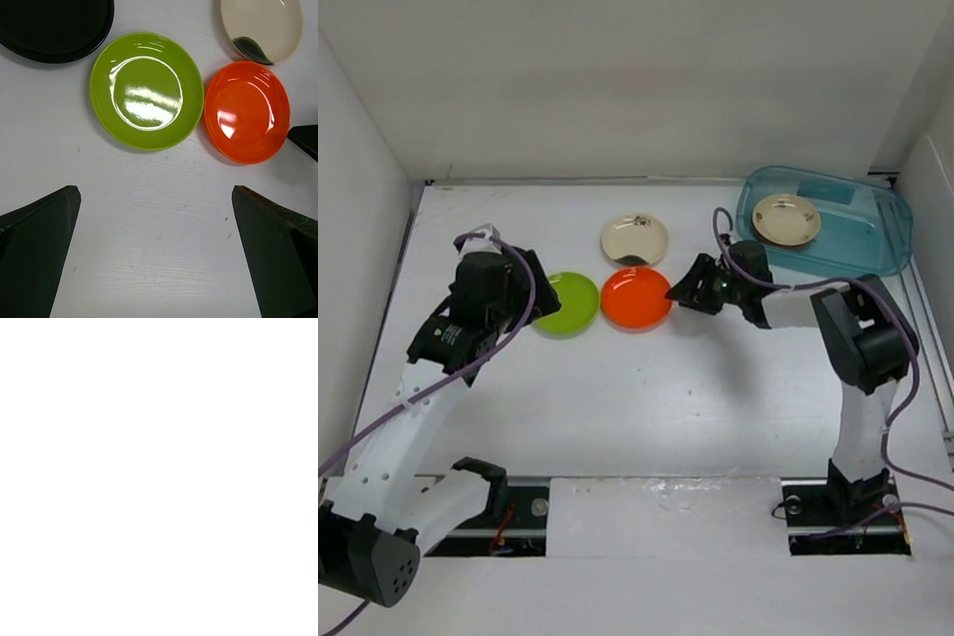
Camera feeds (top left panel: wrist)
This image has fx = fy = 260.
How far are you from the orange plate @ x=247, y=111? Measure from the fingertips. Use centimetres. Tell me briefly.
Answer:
approx 29.2 cm
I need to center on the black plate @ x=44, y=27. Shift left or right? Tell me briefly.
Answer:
left
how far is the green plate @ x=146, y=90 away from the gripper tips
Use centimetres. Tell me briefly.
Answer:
Around 22.1 cm to the green plate @ x=146, y=90.
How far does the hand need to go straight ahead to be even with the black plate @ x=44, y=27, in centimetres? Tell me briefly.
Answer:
Something like 22.6 cm.
